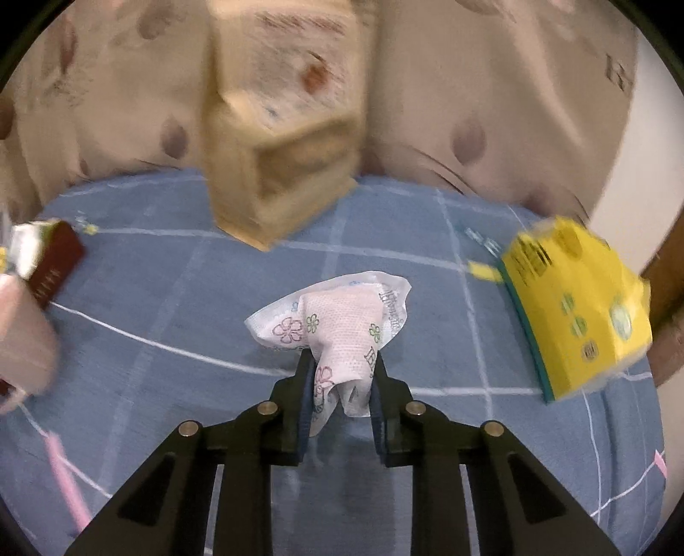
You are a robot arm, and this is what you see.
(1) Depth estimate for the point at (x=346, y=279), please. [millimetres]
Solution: ~129 mm
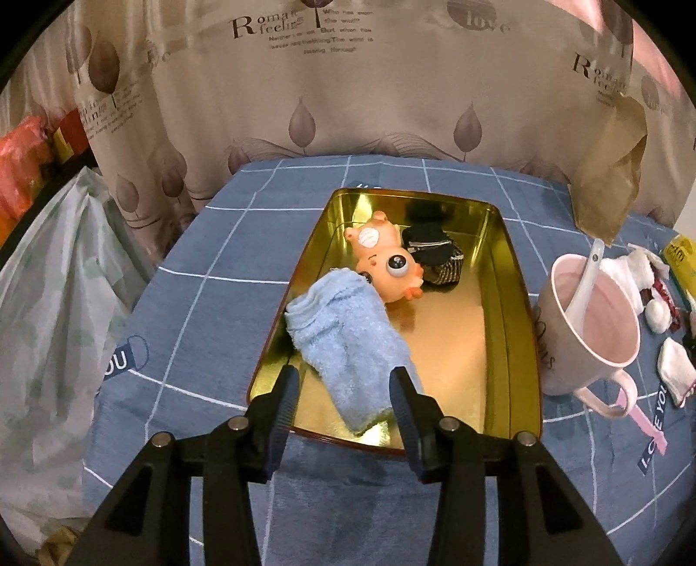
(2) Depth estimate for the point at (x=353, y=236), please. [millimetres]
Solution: ~228 mm
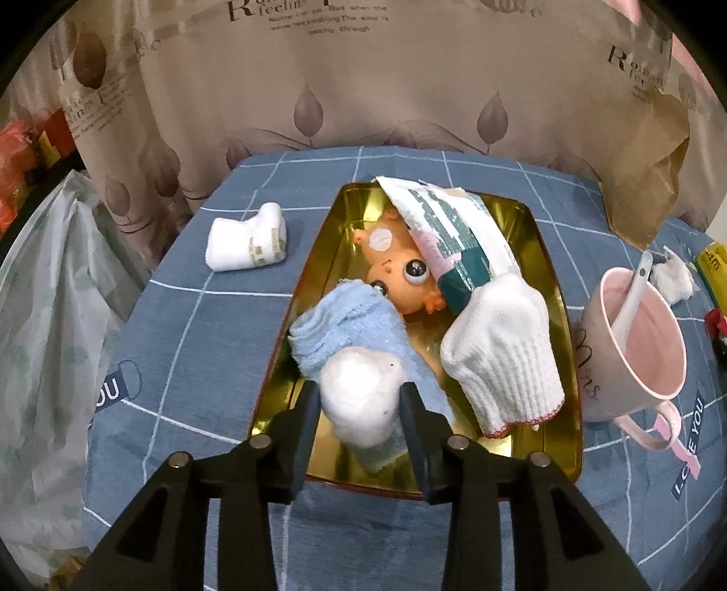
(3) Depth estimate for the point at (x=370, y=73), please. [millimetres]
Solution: ~274 mm
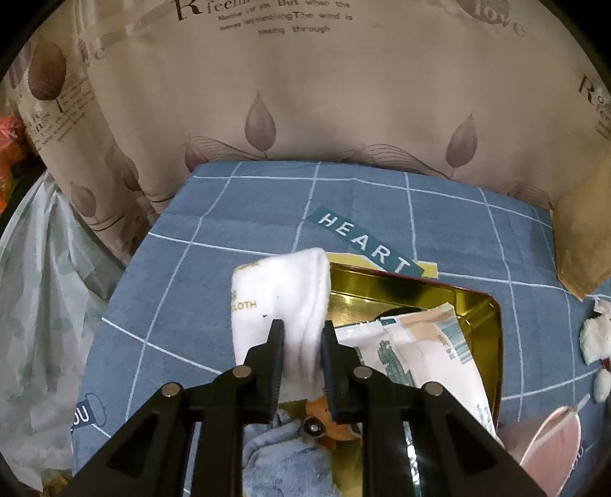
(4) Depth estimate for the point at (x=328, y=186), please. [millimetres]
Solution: ~284 mm
